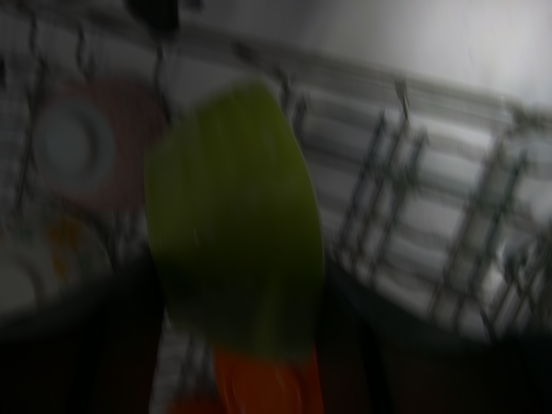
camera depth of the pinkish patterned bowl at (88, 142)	26.6 cm
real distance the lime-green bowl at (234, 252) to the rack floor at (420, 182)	18.5 cm
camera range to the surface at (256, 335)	11.9 cm
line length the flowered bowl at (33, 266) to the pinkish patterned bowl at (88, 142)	11.5 cm
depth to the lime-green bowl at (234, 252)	10.9 cm
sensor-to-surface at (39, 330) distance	6.3 cm
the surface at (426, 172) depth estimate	25.8 cm
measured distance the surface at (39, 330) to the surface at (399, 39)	26.2 cm
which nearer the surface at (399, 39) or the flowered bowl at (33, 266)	the surface at (399, 39)
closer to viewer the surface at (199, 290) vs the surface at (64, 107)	the surface at (199, 290)
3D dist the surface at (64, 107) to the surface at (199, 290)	22.7 cm
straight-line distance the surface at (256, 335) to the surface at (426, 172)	18.3 cm
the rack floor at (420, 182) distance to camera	25.9 cm
